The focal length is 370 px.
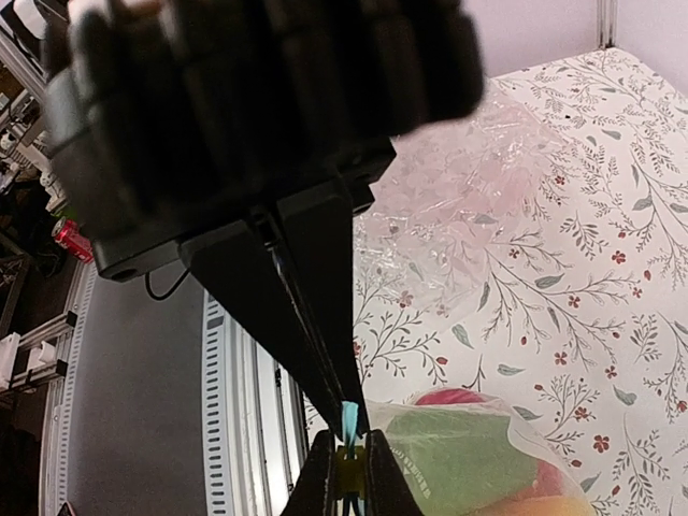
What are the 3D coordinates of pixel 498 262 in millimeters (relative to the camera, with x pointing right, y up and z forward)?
(167, -7, 378)

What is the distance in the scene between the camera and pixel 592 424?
0.26 m

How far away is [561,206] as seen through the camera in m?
0.38

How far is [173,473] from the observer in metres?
0.37

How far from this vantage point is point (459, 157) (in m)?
0.47

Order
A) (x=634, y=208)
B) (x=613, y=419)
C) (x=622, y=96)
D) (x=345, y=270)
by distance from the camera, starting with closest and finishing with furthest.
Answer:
(x=345, y=270), (x=613, y=419), (x=634, y=208), (x=622, y=96)

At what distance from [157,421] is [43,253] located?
3.35 metres

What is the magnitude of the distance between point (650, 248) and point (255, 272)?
0.43m

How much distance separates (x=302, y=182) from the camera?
0.305 feet

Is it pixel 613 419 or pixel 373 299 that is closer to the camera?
pixel 613 419

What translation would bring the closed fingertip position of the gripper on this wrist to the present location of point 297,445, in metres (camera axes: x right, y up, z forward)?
(-0.052, -0.146, 0.253)

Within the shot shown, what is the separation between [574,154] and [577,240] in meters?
0.14

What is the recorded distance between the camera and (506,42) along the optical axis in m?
0.55

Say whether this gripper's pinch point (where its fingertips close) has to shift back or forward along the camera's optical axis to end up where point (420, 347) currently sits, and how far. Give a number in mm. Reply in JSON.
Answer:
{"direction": "forward", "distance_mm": 267}

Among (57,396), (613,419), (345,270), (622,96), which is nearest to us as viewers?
(345,270)

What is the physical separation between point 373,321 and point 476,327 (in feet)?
0.37

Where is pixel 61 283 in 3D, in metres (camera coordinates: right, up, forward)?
(-2.423, -0.231, 2.480)

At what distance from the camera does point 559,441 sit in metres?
0.26

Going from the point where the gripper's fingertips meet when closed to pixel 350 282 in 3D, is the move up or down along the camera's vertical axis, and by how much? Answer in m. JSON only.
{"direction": "up", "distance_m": 0.045}

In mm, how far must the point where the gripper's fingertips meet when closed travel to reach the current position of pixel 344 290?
43

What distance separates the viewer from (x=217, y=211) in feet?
0.29

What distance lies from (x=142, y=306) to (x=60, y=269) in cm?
304.2

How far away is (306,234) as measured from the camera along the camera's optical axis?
9.4cm

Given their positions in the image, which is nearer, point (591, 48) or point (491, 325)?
point (491, 325)

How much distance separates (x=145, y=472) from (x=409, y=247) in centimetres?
45.8

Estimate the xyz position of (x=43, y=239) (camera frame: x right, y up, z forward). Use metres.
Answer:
(-2.792, 0.157, 2.592)

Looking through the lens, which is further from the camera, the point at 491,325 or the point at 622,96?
the point at 622,96
